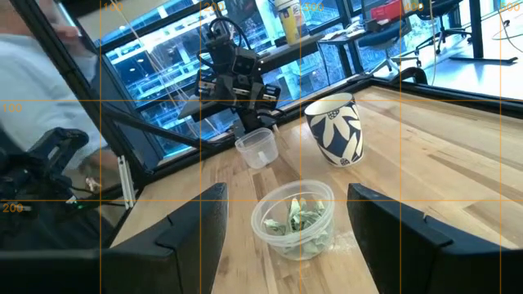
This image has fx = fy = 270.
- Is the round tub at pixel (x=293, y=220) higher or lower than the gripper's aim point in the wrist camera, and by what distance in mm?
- 142mm down
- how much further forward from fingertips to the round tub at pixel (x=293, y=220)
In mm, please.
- approximately 179mm
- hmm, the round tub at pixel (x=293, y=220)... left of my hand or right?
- right
